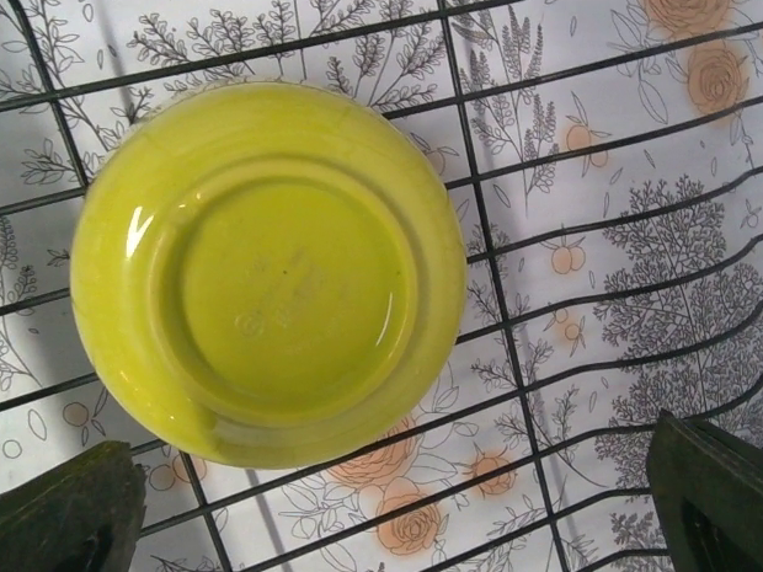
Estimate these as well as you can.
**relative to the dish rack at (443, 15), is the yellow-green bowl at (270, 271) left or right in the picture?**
left

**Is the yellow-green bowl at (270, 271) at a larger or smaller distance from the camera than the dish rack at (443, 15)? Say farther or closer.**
closer

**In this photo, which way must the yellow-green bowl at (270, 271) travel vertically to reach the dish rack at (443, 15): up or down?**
up

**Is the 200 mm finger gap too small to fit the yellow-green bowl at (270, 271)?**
no

